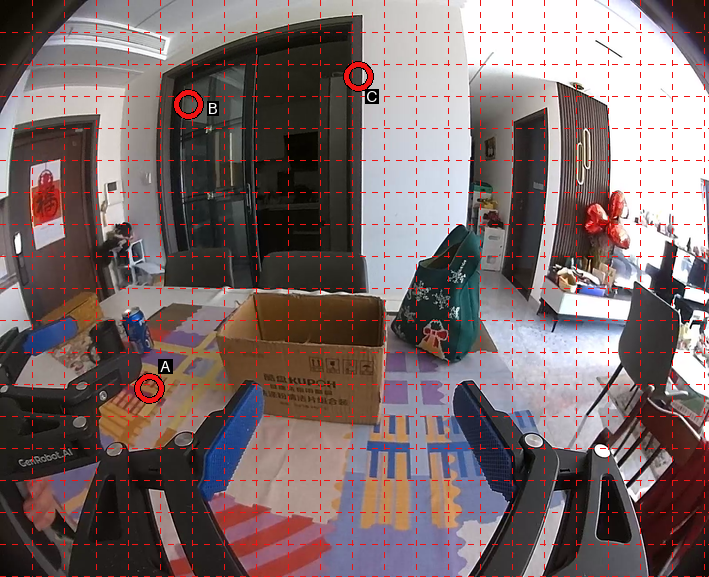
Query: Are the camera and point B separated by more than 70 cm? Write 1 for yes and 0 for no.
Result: 1
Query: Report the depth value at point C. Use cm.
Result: 110.1 cm
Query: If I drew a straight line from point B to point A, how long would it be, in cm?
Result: 206.8 cm
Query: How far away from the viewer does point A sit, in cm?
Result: 41.5 cm
